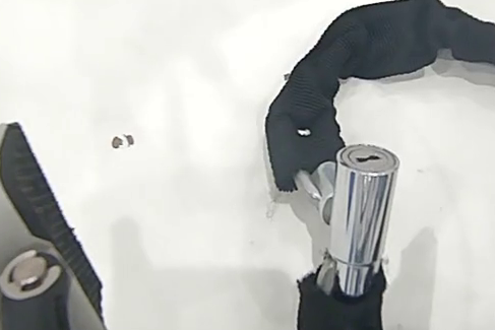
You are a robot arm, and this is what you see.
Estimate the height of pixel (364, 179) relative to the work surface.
6.3 cm.

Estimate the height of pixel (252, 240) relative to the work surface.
0.0 cm.

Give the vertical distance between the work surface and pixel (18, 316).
11.4 cm.

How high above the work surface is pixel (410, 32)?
1.9 cm.

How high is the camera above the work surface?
19.7 cm.

